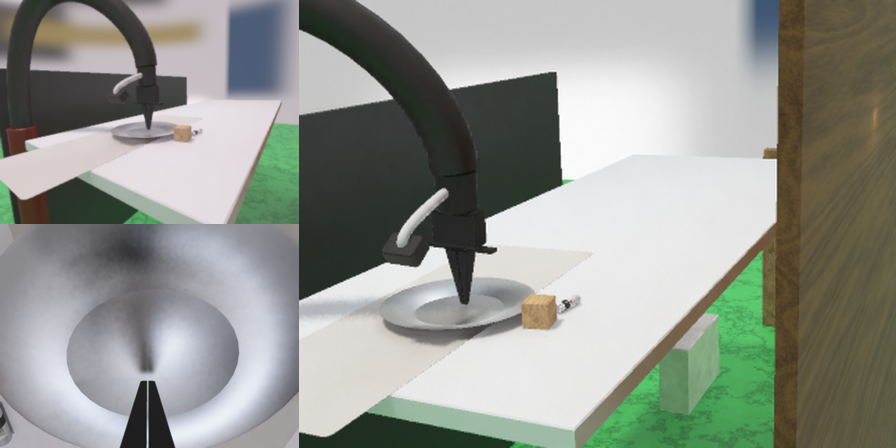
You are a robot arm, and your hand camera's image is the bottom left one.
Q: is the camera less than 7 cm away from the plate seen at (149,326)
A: no
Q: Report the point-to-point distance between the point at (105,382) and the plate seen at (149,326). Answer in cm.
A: 6.2 cm
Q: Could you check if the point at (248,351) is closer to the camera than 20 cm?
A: yes
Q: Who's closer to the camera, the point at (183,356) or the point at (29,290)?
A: the point at (29,290)
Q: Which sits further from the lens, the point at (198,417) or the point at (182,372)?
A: the point at (198,417)
